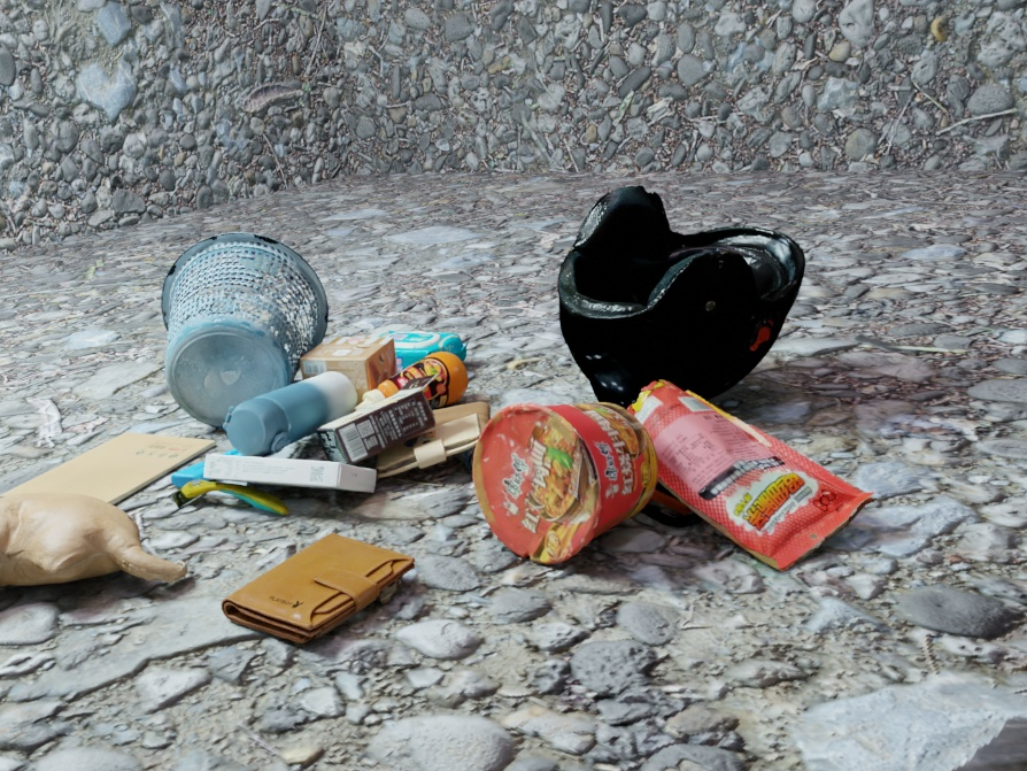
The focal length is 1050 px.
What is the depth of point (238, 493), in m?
1.063
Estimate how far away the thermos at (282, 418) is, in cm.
119.1
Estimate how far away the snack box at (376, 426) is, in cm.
112.9
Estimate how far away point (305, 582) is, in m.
0.856
